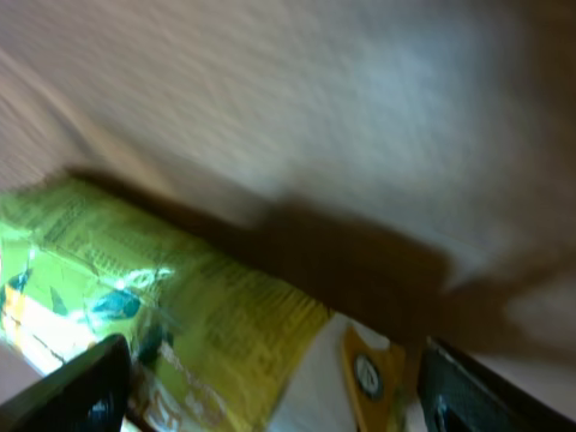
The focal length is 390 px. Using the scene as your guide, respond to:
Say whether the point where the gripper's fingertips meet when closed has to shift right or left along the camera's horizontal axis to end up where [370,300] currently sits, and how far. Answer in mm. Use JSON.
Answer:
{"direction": "right", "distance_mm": 26}

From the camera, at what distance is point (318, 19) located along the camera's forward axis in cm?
8.6

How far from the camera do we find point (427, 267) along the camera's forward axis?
3.84 inches

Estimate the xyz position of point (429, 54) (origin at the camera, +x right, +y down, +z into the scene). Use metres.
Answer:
(0.029, -0.033, 0.080)

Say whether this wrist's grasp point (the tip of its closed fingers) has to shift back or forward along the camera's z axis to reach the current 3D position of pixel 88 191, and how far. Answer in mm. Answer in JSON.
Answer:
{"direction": "forward", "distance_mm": 29}

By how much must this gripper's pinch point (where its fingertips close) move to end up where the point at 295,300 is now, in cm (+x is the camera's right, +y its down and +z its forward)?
(0.6, -1.3, 0.3)

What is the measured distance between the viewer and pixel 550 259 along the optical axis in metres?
0.085

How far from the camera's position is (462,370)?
7.6 cm

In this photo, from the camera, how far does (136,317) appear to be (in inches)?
3.68

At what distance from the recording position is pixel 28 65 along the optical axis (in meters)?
0.130

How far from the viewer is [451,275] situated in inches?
3.77

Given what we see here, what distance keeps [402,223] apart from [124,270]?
72 millimetres

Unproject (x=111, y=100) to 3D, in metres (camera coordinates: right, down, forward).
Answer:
(-0.056, -0.037, 0.120)

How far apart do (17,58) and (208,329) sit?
11.9 cm

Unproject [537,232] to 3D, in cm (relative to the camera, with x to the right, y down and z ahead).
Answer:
(5.3, 0.3, 8.4)

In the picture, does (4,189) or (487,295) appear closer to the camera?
(487,295)

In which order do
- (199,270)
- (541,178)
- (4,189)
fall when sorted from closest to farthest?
(541,178), (199,270), (4,189)

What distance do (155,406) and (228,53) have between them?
0.086 meters

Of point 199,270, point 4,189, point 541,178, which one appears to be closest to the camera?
point 541,178

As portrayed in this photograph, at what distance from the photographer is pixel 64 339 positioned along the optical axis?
0.101 metres

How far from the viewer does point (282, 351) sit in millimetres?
86

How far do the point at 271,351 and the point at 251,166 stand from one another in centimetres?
4.9

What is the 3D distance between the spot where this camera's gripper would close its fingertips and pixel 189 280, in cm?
2.8

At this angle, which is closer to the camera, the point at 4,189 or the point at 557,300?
the point at 557,300

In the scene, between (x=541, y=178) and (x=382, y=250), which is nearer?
(x=541, y=178)

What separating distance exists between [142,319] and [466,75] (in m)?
0.090
